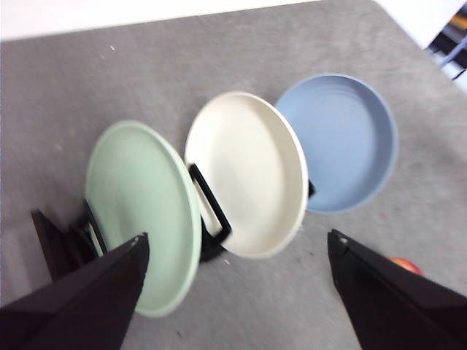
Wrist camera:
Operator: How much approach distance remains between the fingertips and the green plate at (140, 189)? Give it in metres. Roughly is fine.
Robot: 0.23
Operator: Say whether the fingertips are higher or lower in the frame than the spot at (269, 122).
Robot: lower
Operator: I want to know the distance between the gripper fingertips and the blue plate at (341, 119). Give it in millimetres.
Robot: 390
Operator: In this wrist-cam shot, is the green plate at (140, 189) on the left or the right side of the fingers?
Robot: left
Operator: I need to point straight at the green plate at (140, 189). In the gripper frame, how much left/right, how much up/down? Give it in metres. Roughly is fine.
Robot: left by 0.11, down by 0.08
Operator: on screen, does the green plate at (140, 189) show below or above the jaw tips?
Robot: above
